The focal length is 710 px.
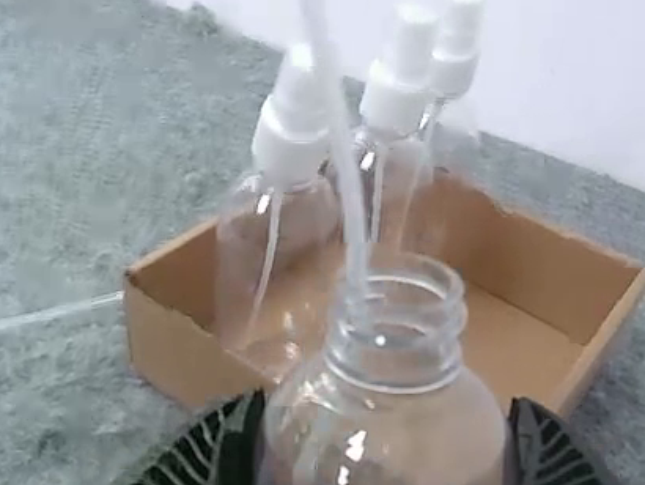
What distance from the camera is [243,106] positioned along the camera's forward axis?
47.5 cm

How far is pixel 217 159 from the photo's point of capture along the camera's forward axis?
42.2 centimetres

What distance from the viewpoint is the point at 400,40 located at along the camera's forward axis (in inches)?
9.30

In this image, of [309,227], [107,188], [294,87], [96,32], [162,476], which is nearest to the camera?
[162,476]

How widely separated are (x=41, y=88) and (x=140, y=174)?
0.11 m

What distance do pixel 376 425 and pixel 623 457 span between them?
0.730ft

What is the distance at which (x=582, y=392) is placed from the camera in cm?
28.0

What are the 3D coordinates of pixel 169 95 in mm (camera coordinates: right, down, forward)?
(-100, -96, 476)

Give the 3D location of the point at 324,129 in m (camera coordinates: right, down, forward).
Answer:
(0.001, -0.035, 0.225)

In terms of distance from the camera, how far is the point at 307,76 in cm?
21.8

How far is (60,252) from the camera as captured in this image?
13.59 inches

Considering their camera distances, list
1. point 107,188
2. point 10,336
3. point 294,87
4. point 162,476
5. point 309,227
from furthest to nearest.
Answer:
point 107,188 → point 10,336 → point 309,227 → point 294,87 → point 162,476

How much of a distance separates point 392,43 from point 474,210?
12.2 centimetres

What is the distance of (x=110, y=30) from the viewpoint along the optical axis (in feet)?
1.77

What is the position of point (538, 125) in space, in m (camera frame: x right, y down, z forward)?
(0.144, -0.078, 0.468)

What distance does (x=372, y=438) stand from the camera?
4.14 inches

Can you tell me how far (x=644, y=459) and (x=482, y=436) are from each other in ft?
0.71

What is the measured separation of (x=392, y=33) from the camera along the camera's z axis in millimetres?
238

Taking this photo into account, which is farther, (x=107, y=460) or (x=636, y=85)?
(x=636, y=85)

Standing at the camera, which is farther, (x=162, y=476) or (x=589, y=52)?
(x=589, y=52)

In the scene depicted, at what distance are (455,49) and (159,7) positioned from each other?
0.38 m

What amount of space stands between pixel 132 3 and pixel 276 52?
131mm

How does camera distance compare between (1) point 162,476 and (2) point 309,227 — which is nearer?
(1) point 162,476
